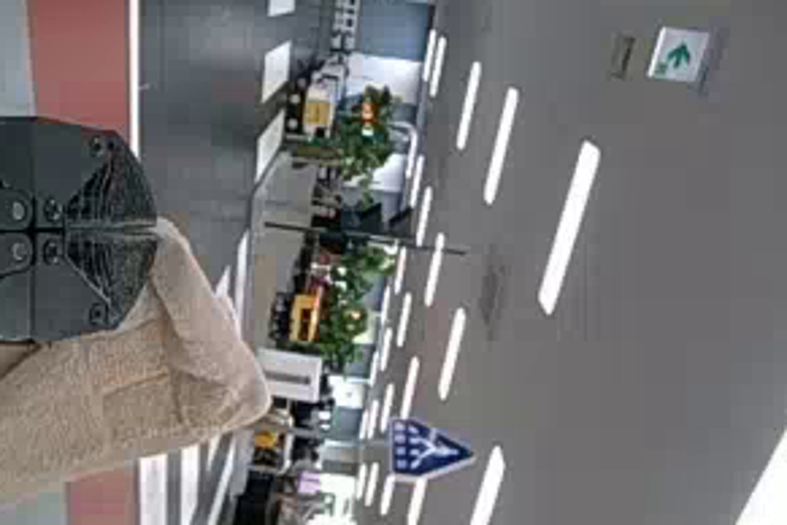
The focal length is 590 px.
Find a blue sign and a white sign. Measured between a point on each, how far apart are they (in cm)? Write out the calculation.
Blue sign: pixel (428, 450), depth: about 332.1 cm
White sign: pixel (680, 52), depth: about 268.7 cm
Offset across the image: about 233.8 cm
Depth offset = 332.1 - 268.7 = 63.4 cm
Total distance = sqrt(offset across the image^2 + depth offset^2) = sqrt(233.8^2 + 63.4^2) = 242.2 cm
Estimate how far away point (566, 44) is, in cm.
475.5
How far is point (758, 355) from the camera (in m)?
2.164
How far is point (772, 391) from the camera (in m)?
2.087
